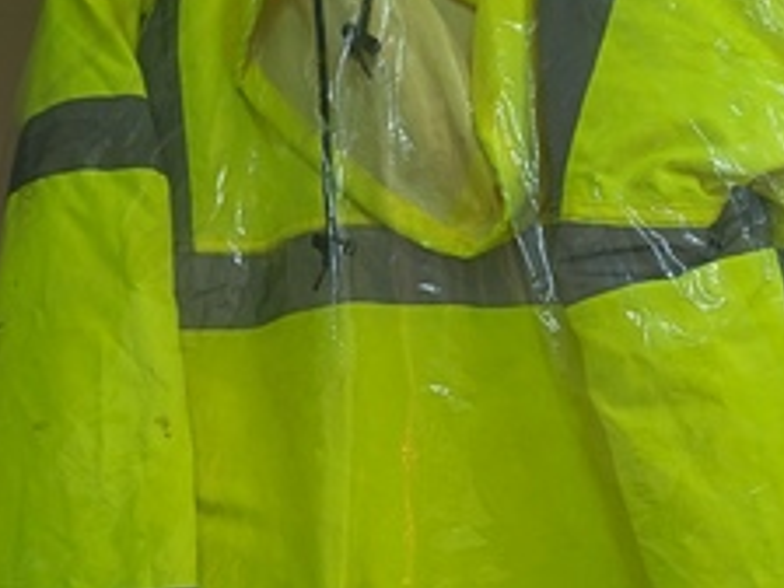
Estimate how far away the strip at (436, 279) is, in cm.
70.5
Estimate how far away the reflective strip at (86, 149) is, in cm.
74.0
